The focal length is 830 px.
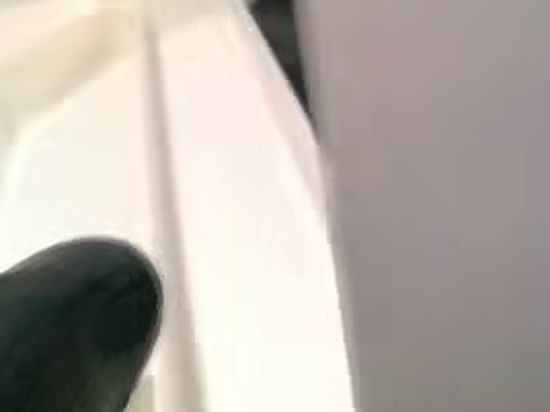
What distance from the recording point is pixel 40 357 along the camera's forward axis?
0.073 m

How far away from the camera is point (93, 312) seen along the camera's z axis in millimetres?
82

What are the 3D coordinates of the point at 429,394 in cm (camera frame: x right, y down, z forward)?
(1.2, 1.4, 6.1)

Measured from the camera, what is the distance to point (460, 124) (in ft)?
0.173

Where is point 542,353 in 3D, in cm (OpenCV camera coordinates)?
(1.9, 1.0, 5.7)

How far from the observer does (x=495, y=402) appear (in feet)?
0.196

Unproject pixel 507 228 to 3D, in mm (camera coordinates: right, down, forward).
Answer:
(16, 1, 54)

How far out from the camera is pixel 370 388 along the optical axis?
0.063 m

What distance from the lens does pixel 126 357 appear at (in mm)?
89

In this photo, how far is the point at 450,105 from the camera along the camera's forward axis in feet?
0.172

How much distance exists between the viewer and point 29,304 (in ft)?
0.255

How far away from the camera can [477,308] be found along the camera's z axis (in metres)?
0.057
